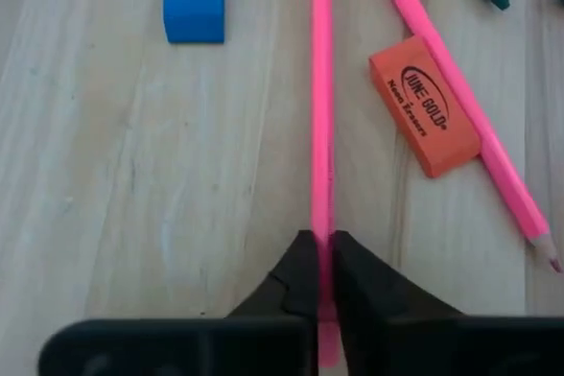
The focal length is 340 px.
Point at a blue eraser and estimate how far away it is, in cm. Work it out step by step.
Pixel: (193, 26)
Endpoints: (164, 21), (224, 21)
Apparent size = 224 - 164 = 60 px
Actual size ≈ 1.8 cm
Distance = focal length * actual size / apparent size = 340 * 1.8 / 60 = 10.2 cm
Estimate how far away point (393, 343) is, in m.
0.055
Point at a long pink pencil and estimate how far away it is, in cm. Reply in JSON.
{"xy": [521, 204], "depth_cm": 9.1}
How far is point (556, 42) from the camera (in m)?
0.110
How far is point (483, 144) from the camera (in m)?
0.094
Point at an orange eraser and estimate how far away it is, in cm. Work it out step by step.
Pixel: (412, 85)
Endpoints: (390, 48), (458, 165)
Apparent size = sqrt((458 - 390)^2 + (165 - 48)^2) = 135 px
Actual size ≈ 3.9 cm
Distance = focal length * actual size / apparent size = 340 * 3.9 / 135 = 9.8 cm
